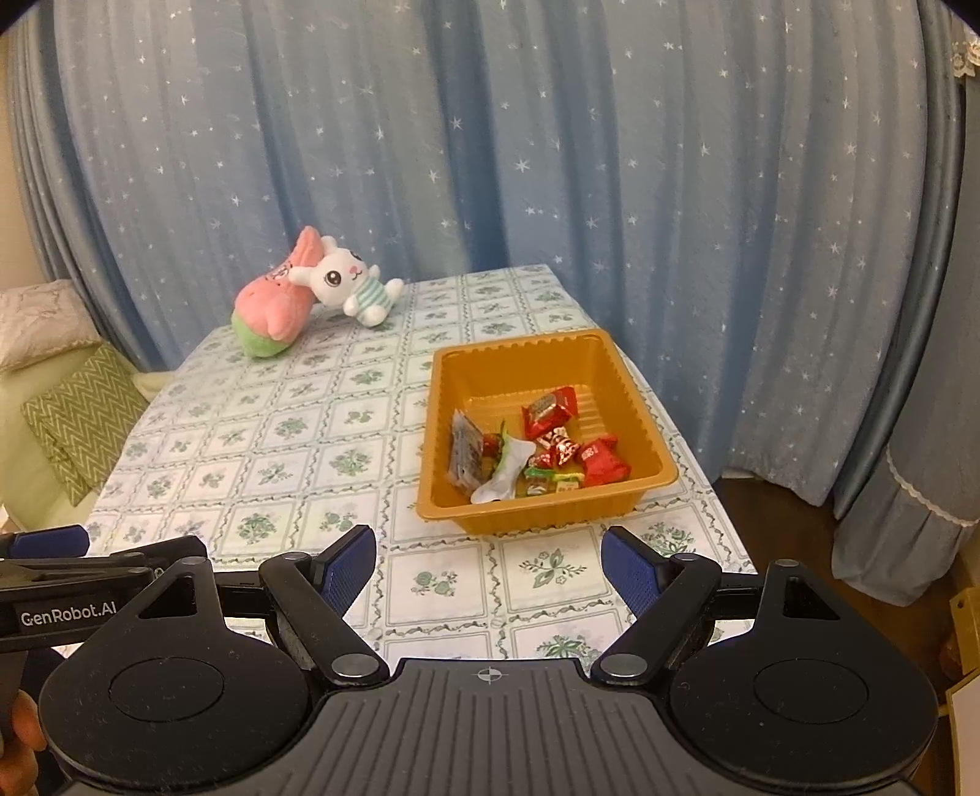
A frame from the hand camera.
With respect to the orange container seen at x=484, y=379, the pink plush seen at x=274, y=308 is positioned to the left in the frame.
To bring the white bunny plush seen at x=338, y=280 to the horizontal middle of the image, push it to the right.
